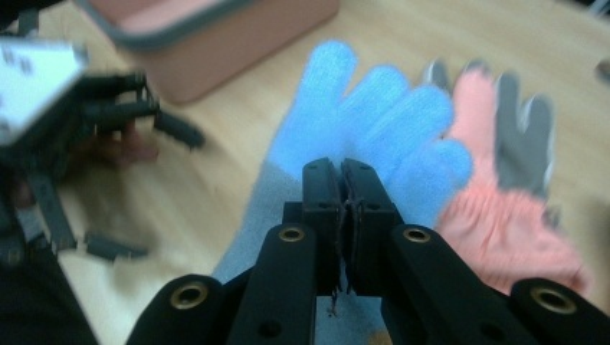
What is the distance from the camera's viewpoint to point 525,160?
0.241 meters

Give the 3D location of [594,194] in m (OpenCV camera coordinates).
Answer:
(0.242, 0.019, 0.259)

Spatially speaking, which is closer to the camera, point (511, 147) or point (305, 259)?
point (305, 259)

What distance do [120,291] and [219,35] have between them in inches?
8.79

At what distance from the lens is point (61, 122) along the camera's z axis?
0.194m

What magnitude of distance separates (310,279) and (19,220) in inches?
8.82

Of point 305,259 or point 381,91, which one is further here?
point 381,91

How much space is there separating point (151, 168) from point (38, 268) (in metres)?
0.119

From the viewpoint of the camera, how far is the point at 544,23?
0.372 metres

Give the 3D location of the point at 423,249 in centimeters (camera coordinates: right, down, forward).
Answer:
(2.5, 1.6, 6.5)

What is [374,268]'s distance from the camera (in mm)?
76

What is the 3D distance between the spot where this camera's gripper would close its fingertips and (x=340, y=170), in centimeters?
1.7

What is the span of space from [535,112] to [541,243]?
0.140 metres

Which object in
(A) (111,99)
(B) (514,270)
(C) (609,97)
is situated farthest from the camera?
(C) (609,97)

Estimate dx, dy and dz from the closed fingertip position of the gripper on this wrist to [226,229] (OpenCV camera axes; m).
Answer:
(-0.071, 0.039, 0.137)

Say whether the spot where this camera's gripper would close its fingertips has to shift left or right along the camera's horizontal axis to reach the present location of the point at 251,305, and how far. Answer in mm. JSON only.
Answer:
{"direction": "left", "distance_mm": 18}

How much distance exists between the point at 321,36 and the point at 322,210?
0.337m

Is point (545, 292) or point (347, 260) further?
point (347, 260)

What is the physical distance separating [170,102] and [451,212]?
271 mm

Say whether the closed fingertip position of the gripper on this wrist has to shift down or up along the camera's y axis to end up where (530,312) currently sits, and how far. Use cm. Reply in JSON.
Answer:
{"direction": "down", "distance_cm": 1.7}

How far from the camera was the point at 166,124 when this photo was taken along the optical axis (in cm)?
23.8

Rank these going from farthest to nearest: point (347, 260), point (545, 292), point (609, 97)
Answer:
point (609, 97)
point (347, 260)
point (545, 292)

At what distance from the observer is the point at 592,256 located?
23.4 cm

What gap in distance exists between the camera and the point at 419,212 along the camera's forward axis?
0.095m

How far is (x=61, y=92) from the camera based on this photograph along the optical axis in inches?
7.29

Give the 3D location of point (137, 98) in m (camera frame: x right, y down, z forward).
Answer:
(-0.128, -0.056, 0.238)

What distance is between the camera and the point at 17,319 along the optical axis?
0.236 metres
